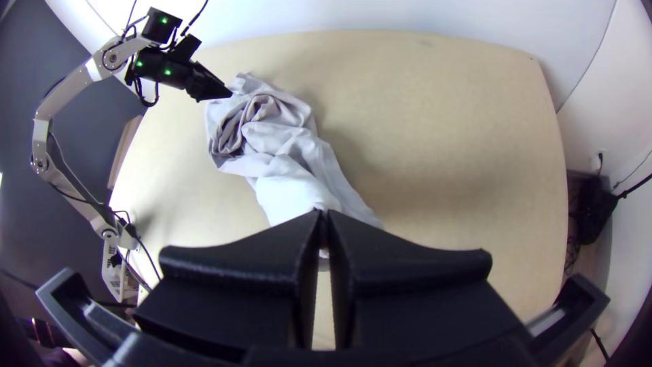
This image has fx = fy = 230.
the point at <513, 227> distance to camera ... 10.3 in
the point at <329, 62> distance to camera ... 19.6 in
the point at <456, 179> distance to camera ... 12.7 in
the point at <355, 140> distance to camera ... 15.7 in
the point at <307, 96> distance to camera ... 18.4 in
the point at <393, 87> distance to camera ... 16.7 in
